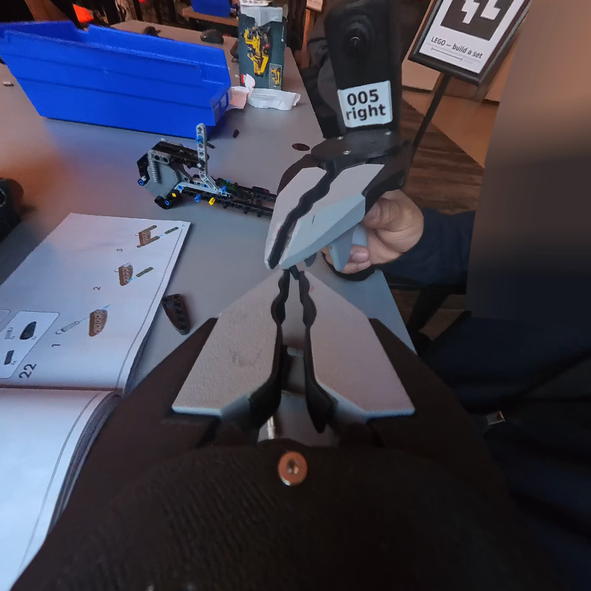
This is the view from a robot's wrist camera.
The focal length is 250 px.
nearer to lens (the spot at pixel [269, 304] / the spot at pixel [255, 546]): the spot at pixel [255, 546]
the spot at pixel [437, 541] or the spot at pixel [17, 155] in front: the spot at pixel [437, 541]
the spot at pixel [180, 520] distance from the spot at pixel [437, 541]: 43 mm
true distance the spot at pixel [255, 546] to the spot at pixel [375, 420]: 36 mm
